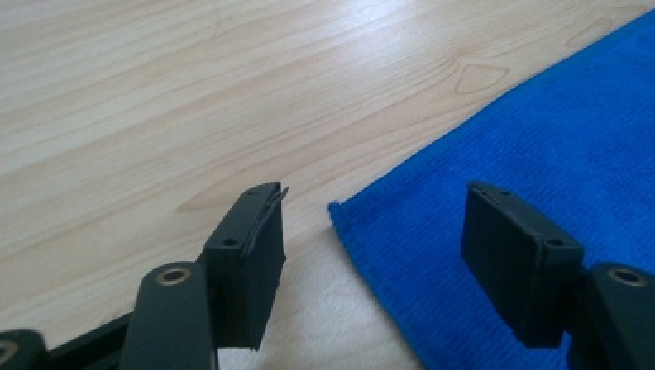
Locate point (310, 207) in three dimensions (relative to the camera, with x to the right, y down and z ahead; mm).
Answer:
(-6, 8, 133)

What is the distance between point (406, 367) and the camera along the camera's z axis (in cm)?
10.6

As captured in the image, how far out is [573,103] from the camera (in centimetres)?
15.3

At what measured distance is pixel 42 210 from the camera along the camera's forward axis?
0.434 feet

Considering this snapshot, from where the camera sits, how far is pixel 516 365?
87mm

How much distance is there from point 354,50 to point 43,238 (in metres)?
0.148

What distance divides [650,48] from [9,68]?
0.995ft

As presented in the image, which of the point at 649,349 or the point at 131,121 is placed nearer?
the point at 649,349

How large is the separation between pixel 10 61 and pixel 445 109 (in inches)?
7.87

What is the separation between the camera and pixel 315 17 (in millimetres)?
185

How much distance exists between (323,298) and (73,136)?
0.398 feet

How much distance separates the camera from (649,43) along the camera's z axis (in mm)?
172

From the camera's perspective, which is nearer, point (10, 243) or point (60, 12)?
point (10, 243)

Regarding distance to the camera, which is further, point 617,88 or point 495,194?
point 617,88

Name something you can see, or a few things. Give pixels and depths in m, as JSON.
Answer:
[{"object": "cloth", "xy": [564, 131], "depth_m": 0.146}]

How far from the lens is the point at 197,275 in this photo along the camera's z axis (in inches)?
2.60

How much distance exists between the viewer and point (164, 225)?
0.129 meters

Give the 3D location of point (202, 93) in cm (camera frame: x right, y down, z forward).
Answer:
(-5.5, -4.0, 16.0)
